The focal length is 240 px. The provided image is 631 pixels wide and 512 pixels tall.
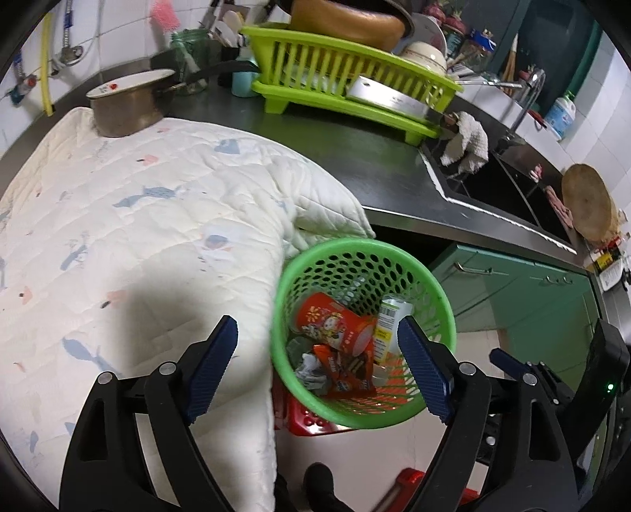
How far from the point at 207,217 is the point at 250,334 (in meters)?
0.133

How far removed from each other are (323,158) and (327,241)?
0.430 ft

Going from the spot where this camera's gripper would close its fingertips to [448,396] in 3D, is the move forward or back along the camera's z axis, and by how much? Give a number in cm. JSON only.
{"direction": "back", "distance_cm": 6.5}

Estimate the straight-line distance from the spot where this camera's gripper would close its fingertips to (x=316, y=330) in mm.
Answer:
241

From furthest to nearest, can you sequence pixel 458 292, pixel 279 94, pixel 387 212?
pixel 458 292 → pixel 279 94 → pixel 387 212

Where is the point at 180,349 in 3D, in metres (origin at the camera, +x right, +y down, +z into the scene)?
(-0.114, 0.079, 0.168)

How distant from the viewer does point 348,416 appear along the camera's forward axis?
0.229m

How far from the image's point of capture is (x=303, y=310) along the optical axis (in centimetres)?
37.4

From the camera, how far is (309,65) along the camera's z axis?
329mm

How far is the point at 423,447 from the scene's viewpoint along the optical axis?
76.6 cm

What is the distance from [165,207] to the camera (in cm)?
23.7

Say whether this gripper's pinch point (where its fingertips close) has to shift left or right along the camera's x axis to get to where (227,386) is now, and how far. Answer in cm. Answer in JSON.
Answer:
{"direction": "left", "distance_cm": 7.2}

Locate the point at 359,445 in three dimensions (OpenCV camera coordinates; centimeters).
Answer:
(17.1, 77.2, 75.1)

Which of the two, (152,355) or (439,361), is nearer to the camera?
(439,361)

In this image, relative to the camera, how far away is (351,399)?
1.126ft

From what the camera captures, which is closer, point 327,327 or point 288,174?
point 288,174

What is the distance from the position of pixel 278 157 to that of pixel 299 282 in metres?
0.181

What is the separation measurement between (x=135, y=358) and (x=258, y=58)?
46.6 cm

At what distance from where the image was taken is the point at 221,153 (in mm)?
305

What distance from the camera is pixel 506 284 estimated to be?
54.9 centimetres

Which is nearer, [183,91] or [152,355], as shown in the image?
[152,355]

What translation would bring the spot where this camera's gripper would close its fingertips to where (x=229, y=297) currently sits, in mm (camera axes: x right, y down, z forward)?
(-78, 3, 73)

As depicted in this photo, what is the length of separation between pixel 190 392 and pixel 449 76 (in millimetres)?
607

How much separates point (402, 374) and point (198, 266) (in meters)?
0.351

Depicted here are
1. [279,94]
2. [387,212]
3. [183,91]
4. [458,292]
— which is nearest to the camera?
[387,212]

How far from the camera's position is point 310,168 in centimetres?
31.8

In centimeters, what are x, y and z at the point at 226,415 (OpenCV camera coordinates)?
(-7.1, 12.6, 15.0)
